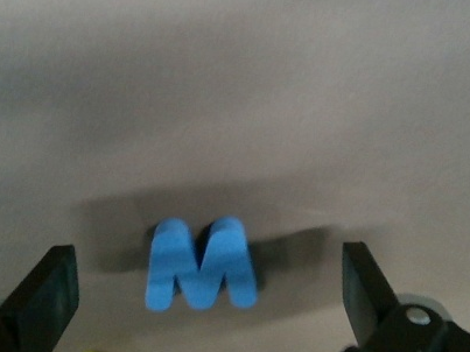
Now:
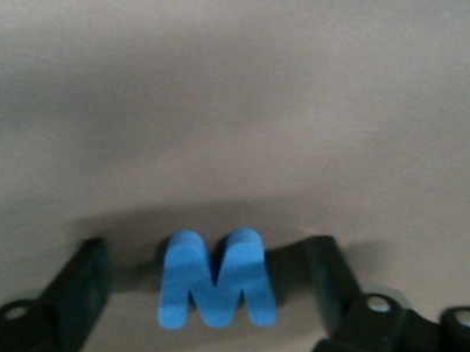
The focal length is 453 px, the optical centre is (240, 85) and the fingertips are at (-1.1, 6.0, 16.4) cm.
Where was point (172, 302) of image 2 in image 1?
[158, 285]
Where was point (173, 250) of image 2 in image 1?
[160, 237]
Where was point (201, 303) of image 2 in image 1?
[185, 287]
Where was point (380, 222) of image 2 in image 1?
[368, 206]
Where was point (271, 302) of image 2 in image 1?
[252, 285]
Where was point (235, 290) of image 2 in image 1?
[217, 275]
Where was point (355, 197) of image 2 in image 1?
[343, 182]
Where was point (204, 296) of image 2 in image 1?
[189, 280]
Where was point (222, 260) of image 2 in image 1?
[205, 248]
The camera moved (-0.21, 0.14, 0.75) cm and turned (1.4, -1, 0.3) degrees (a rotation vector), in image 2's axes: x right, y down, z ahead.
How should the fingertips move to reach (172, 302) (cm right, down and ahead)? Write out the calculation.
Same point in image 1: (158, 285)
Lens distortion: small
Corrected for the turn = (158, 285) rotated by (-1.4, 1, -0.3) degrees = (166, 298)
Disparity in x = 166 - 172 = -6 px, too small to triangulate
Estimated depth ≈ 14.6 cm
Right of the camera = (x - centre x) * depth / focal length = (172 - 240) * 14.6 / 453 = -2.2 cm
Down from the camera = (y - centre y) * depth / focal length = (302 - 85) * 14.6 / 453 = 7.0 cm
Offset = (right, down, depth) - fingertips = (-2.2, 7.0, 14.6) - (-1.1, 6.0, 16.4) = (-1.1, 1.0, -1.8) cm
Between the fingers? yes
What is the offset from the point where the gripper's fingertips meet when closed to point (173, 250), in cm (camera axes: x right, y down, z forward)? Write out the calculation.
Same point in image 1: (160, 237)
Lens distortion: small
Corrected for the turn = (160, 237) rotated by (-1.4, 1, -0.3) degrees = (168, 249)
Disparity in x = 168 - 173 = -5 px, too small to triangulate
Estimated depth ≈ 14.2 cm
Right of the camera = (x - centre x) * depth / focal length = (173 - 240) * 14.2 / 453 = -2.1 cm
Down from the camera = (y - centre y) * depth / focal length = (250 - 85) * 14.2 / 453 = 5.2 cm
Offset = (right, down, depth) - fingertips = (-2.1, 5.2, 14.2) - (-1.1, 6.0, 16.4) = (-1.0, -0.8, -2.2) cm
Between the fingers? maybe
